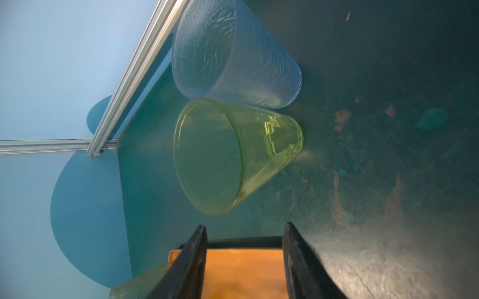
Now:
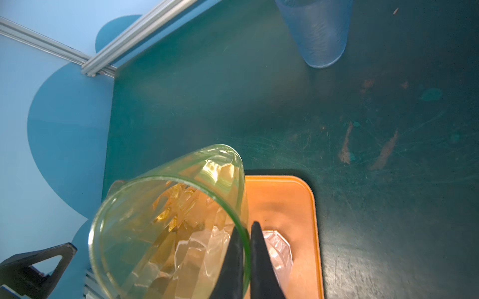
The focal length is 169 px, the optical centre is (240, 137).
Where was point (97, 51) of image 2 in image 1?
[94, 133]
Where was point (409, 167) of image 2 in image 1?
[432, 229]
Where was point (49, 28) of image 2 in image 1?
[48, 132]
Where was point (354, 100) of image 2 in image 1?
[331, 141]
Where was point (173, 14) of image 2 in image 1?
[135, 88]
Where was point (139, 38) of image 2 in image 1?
[118, 116]
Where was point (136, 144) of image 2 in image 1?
[144, 213]
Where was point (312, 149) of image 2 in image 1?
[301, 210]
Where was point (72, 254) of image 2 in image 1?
out of view
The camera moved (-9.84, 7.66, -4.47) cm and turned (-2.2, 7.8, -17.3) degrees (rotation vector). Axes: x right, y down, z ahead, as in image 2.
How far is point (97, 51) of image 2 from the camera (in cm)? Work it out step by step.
In image 1: (94, 133)
Lens distortion: small, but non-square pixels can throw off triangulation
Estimated depth ≈ 62.9 cm
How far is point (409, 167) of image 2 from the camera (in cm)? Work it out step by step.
In image 1: (432, 229)
Lens distortion: small, but non-square pixels can throw off triangulation
Estimated depth ≈ 21.6 cm
